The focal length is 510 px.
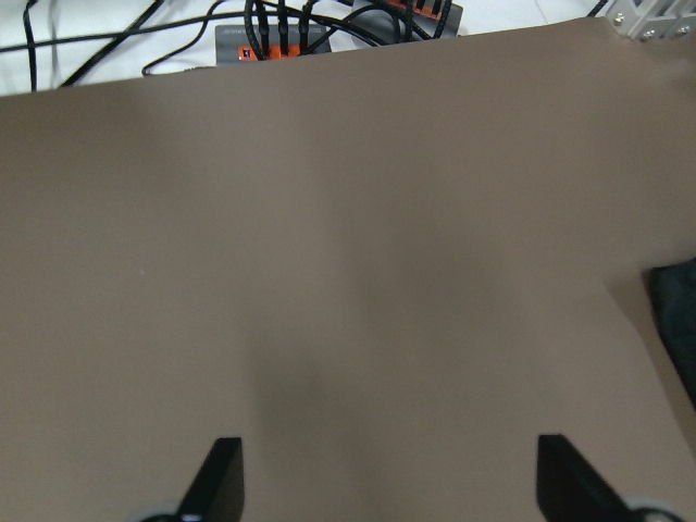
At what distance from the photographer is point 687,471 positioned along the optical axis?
0.263 m

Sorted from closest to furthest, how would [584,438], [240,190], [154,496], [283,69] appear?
1. [154,496]
2. [584,438]
3. [240,190]
4. [283,69]

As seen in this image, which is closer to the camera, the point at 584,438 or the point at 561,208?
the point at 584,438

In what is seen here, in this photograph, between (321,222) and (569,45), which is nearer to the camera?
(321,222)

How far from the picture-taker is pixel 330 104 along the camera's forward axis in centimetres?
33.2

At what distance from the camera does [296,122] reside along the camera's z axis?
1.063ft

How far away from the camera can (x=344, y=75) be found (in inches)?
13.44

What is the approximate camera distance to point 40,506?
22.9 centimetres

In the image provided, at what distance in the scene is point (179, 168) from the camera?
0.304 m

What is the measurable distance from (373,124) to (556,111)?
5.10 inches

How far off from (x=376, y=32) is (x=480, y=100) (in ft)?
0.421

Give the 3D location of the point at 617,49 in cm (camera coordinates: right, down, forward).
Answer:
(20.1, -16.1, 37.7)

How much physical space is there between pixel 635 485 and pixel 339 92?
0.284 metres

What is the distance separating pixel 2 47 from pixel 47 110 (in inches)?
6.14

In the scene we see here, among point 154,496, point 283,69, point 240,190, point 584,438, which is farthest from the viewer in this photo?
point 283,69

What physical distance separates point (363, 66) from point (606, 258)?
202 millimetres

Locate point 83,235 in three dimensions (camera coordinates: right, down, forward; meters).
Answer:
(-0.148, -0.016, 0.282)

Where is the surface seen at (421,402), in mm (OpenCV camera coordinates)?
(38, 73, 265)

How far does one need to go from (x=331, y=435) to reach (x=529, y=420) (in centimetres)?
10.5

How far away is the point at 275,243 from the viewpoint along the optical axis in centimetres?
29.2

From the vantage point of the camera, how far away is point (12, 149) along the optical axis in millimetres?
297

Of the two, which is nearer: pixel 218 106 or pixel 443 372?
pixel 443 372

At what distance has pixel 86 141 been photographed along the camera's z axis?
30.3 centimetres
